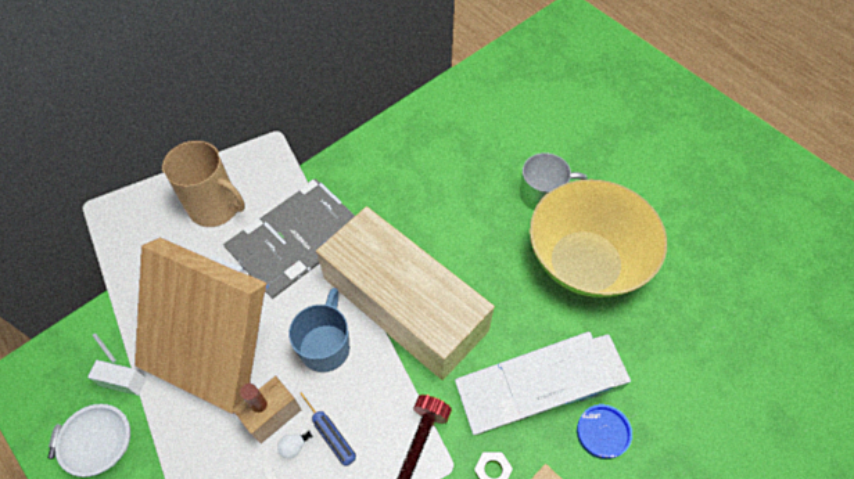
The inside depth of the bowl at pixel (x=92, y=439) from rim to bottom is 22 millimeters.
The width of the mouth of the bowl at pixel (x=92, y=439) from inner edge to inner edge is 82 millimeters.
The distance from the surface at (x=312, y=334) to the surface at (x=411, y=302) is 159 millimeters.
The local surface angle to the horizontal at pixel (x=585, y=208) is 60 degrees.
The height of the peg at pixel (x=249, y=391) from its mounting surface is 52 millimeters.
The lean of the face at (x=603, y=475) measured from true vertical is 90 degrees.
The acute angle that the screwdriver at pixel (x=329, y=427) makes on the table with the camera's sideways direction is 52 degrees.
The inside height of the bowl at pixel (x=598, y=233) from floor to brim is 75 millimeters.
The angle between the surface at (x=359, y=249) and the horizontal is 0 degrees.
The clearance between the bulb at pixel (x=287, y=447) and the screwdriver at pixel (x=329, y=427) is 7 millimeters.
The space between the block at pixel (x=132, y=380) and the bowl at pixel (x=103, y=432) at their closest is 26 millimeters.
